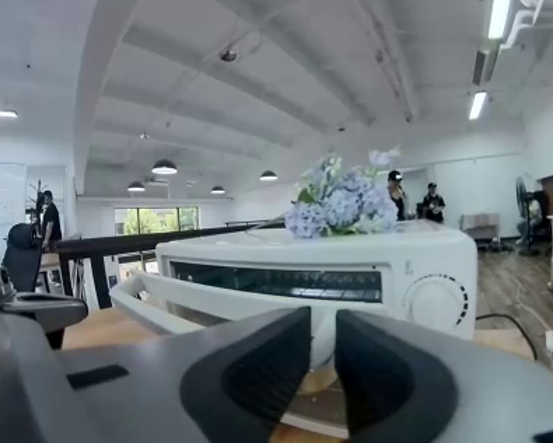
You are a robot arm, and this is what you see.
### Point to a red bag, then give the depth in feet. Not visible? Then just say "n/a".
n/a

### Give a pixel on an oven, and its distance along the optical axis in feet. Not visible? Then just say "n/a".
(423, 267), 0.4 ft

